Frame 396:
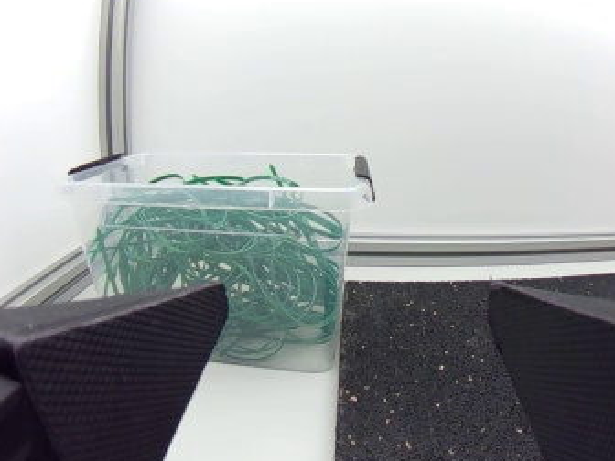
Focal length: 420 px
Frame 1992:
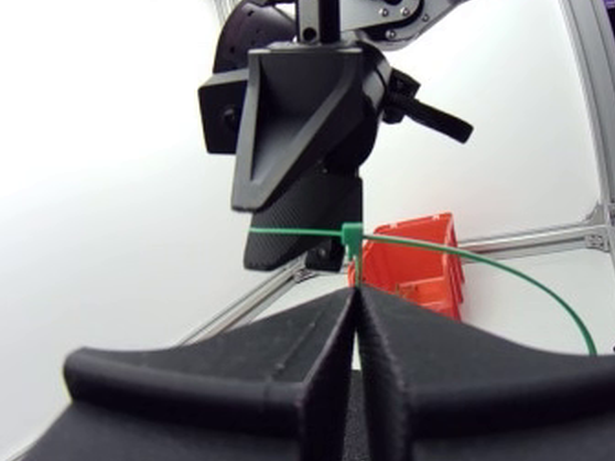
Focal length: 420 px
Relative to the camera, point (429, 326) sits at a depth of 2.8 inches.
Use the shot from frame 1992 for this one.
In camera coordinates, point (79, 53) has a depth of 24.0 inches.
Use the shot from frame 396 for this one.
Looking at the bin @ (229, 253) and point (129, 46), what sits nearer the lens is the bin @ (229, 253).
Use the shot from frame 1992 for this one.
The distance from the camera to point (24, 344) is 20.0 inches.
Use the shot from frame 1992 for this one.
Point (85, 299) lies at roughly 23.9 inches from the camera.
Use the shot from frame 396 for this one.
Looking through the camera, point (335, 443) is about 10.6 inches away.
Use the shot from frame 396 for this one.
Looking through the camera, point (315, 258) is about 12.7 inches away.
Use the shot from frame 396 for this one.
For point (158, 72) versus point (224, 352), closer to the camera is point (224, 352).
